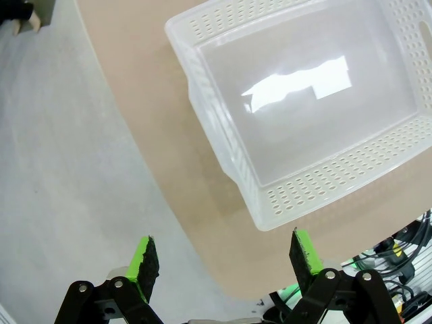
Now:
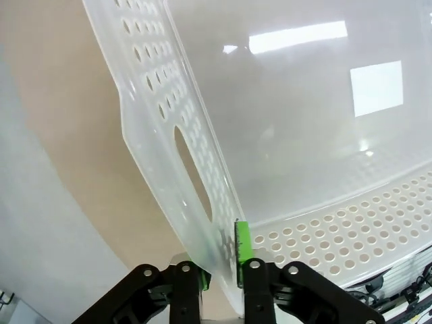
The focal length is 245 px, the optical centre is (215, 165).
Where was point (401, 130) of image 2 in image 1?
[367, 99]
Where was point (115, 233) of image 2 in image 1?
[181, 201]
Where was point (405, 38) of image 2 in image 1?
[351, 40]
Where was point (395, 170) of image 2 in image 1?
[372, 129]
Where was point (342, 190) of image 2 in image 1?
[336, 147]
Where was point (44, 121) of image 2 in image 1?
[136, 119]
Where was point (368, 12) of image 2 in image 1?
[322, 31]
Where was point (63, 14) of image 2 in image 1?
[150, 52]
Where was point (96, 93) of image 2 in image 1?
[174, 98]
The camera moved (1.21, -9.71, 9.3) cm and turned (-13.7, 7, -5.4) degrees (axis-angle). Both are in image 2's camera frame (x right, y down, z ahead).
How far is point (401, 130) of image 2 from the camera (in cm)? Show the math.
In image 1: (367, 99)
Lens distortion: too large to triangulate
Depth by eye ≈ 16.1 cm
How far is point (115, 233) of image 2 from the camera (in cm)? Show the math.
In image 1: (181, 201)
Lens distortion: too large to triangulate
Depth by eye ≈ 20.9 cm
